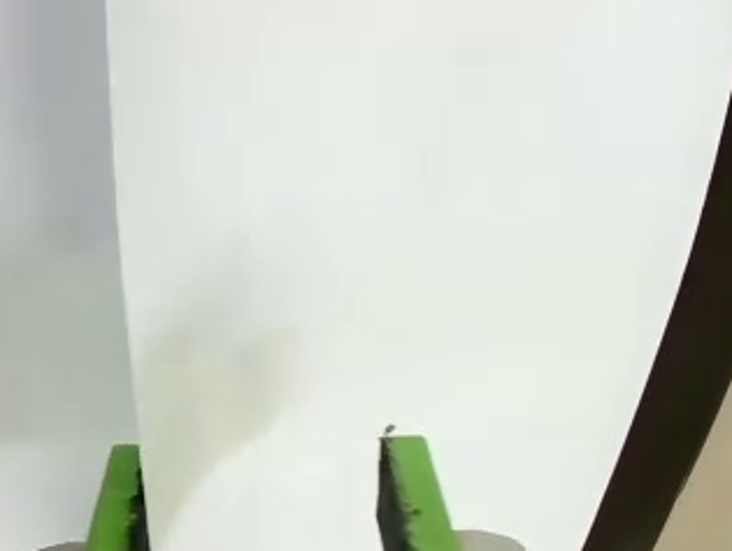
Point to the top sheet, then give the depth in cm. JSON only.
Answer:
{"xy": [414, 122], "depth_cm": 18.8}

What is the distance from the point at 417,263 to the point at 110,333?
78mm

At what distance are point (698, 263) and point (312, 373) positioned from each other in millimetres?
149

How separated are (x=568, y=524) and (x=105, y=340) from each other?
21.4 cm

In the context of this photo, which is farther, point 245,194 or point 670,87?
point 670,87

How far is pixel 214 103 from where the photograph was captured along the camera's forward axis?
159 millimetres

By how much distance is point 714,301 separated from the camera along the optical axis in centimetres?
27.7

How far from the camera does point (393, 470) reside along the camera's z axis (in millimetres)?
141

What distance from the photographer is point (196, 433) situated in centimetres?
19.3

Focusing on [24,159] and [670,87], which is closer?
[24,159]

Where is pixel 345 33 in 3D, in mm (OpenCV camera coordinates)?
(-4, -50, 168)

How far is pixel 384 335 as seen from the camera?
0.213 meters

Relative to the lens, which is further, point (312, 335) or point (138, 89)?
point (312, 335)

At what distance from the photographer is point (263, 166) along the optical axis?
6.75 inches

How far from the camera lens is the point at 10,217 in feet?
0.490

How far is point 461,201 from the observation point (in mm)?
207

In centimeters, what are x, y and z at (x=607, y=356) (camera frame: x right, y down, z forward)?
(8.2, 2.7, 27.5)

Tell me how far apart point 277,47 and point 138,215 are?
0.143 feet
